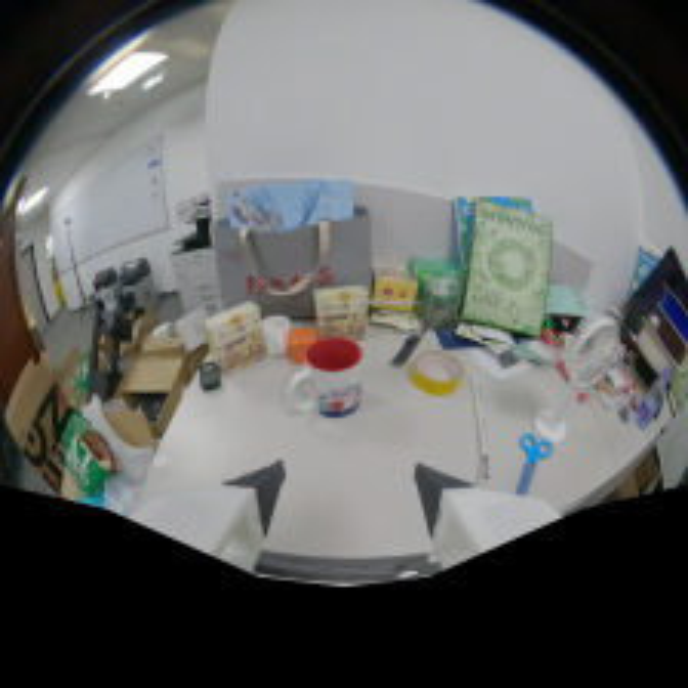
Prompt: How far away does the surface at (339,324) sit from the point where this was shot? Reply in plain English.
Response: The surface at (339,324) has a depth from the camera of 517 mm.

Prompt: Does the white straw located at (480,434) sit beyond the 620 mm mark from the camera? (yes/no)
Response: No.

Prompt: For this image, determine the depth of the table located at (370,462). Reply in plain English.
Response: From the viewpoint of this photo, the table located at (370,462) is 329 mm away.

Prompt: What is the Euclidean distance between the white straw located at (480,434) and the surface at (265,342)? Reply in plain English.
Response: Measured point to point, the white straw located at (480,434) and the surface at (265,342) are 410 mm apart.

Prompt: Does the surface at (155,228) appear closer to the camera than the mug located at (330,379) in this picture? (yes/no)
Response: No.

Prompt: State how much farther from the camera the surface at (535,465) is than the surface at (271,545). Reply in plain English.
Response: Compared with the surface at (271,545), the surface at (535,465) is farther from the lens by 51 mm.

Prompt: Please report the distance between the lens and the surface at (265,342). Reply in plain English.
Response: The surface at (265,342) sits 502 mm from the camera.

